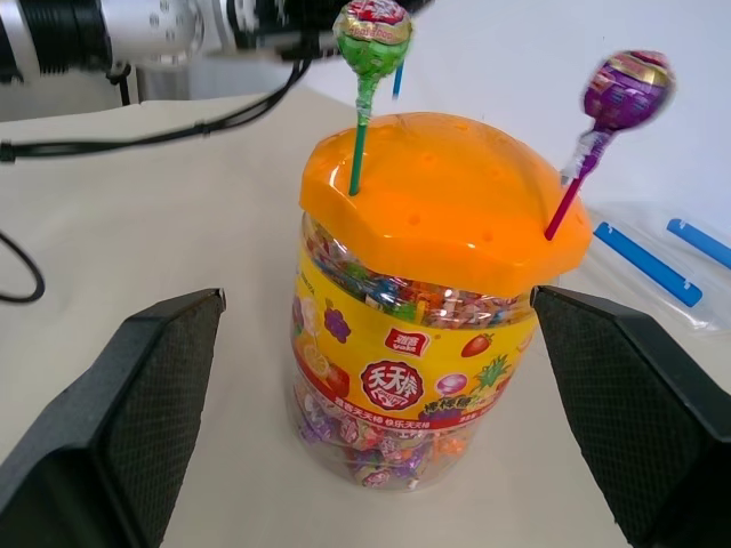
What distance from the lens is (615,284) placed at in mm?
426

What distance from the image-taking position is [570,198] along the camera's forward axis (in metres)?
0.142

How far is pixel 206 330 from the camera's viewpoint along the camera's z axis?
9.2 cm

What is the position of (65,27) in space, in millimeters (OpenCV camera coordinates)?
(-171, -144, 260)

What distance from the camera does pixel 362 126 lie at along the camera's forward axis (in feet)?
0.495

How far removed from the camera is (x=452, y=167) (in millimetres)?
170

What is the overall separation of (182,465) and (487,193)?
12.9 cm

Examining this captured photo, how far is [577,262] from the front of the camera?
158 millimetres

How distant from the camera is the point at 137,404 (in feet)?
0.204

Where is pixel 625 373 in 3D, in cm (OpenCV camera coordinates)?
(4.1, 1.6, 6.9)

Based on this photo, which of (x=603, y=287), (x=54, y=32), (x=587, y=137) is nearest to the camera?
(x=587, y=137)

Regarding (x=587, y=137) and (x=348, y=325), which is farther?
(x=348, y=325)

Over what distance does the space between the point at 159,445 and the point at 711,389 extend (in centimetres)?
8.0

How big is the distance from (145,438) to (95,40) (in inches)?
11.56

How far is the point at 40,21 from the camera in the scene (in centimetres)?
25.4

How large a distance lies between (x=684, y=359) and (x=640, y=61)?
9.3cm

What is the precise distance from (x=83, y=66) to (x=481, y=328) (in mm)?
286

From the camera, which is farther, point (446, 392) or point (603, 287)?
point (603, 287)

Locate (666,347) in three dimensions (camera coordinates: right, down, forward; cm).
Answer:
(4.7, 1.1, 6.8)

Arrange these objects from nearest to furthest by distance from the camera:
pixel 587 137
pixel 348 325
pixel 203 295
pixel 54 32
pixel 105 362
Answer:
pixel 105 362
pixel 203 295
pixel 587 137
pixel 348 325
pixel 54 32

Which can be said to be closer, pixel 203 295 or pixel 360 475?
pixel 203 295

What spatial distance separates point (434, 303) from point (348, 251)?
0.036 meters

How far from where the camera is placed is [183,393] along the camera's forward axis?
0.078 meters
